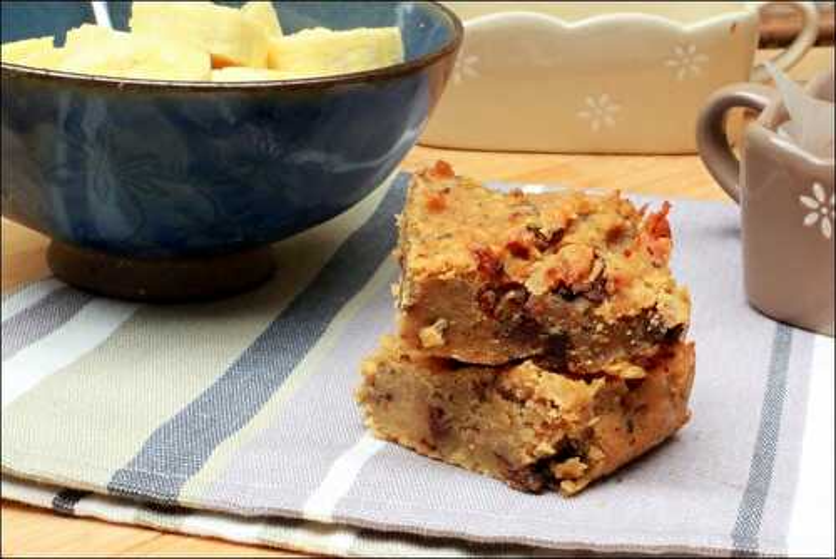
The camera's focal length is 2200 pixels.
Camera distance of the mug handle located at (718, 136)? I need it in cm. Round it.
=> 61
What's the camera's distance to the stacked blondie square located at (532, 333)? I need it in cm. Round it.
=> 47
what is distance of the blondie square located at (524, 414) to the camera
I need it in cm. Round it.
=> 46
What's the distance to the bowl foot from the camera position? I need it in cm. Round it.
=> 56
I need to know which is nearer the camera, point (293, 333) or point (562, 310).
=> point (562, 310)
How far off is point (808, 417) from whoever took this picture? I need it in cm. Round it.
=> 50
Give the depth of point (326, 332) relative to the camera. I need it in cm. Round it.
=> 54
